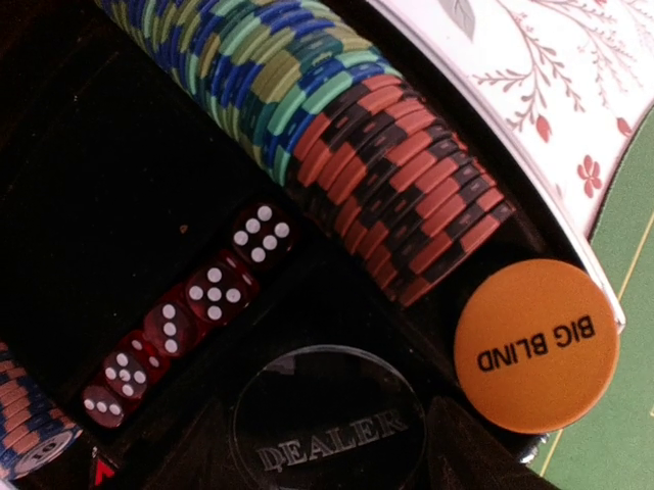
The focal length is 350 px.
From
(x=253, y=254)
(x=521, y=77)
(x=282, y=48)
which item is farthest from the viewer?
(x=521, y=77)

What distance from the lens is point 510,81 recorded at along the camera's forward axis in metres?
0.108

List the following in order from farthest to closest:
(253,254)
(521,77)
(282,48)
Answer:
(521,77) → (253,254) → (282,48)

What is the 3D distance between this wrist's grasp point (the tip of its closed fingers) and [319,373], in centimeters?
1.4

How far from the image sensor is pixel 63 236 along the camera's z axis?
0.089 metres

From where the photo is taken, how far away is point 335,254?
0.291 feet

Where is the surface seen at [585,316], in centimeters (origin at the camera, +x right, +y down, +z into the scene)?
(6.8, 2.0, 7.2)

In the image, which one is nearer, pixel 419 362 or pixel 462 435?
pixel 462 435

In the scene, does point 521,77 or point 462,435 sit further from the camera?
point 521,77

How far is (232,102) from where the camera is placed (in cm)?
6.7

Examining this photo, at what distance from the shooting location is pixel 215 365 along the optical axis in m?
0.094

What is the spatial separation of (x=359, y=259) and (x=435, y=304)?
1.22 inches

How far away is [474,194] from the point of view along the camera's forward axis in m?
0.067

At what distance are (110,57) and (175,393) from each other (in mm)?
109

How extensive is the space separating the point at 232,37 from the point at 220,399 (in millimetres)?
96

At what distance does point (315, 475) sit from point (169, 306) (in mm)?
67

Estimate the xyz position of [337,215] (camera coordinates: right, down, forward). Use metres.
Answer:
(0.003, -0.005, 0.072)

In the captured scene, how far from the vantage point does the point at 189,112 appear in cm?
9.6

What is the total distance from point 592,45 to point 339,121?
5.82 inches

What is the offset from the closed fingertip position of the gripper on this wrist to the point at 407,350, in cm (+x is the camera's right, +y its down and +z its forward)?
(2.3, -2.0, 0.1)

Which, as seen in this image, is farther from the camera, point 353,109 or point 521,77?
point 521,77

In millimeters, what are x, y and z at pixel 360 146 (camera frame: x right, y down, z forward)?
(7, -18, 64)

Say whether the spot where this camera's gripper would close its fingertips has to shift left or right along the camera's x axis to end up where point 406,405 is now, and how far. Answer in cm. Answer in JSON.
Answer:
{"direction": "right", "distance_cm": 2.5}

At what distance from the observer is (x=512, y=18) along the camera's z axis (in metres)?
0.107

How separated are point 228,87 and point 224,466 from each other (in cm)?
10.4

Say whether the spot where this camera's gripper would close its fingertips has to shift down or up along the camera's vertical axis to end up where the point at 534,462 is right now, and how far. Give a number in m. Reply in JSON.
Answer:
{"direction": "down", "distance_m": 0.053}

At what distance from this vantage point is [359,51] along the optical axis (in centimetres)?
6.6
